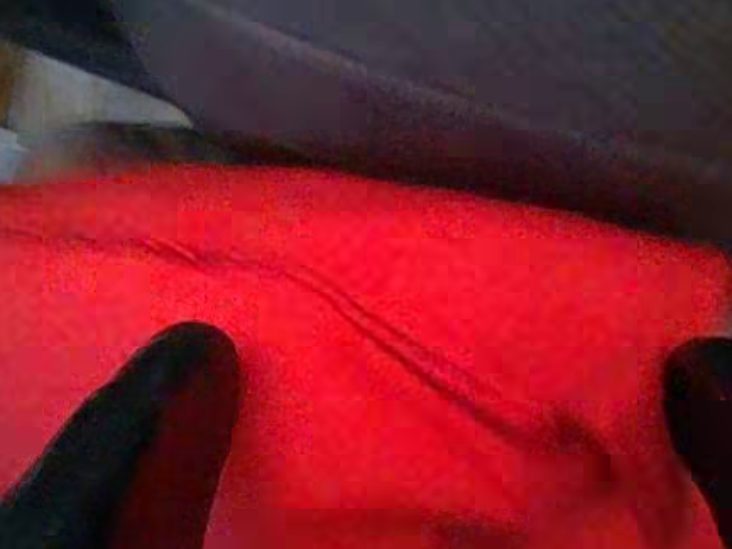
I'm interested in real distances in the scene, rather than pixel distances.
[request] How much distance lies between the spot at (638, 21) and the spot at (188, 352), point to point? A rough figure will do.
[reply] 74 mm.
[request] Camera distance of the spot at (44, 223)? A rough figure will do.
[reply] 137 mm.
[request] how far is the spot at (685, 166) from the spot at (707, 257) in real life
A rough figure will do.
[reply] 20 mm.
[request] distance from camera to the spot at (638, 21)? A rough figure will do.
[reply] 93 mm.
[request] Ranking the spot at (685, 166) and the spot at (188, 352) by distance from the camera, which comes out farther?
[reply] The spot at (685, 166).
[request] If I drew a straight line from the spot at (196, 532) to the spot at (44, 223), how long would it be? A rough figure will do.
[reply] 80 mm.
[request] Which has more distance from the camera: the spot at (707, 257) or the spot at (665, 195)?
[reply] The spot at (665, 195).
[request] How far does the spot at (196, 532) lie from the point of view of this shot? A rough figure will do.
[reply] 85 mm.
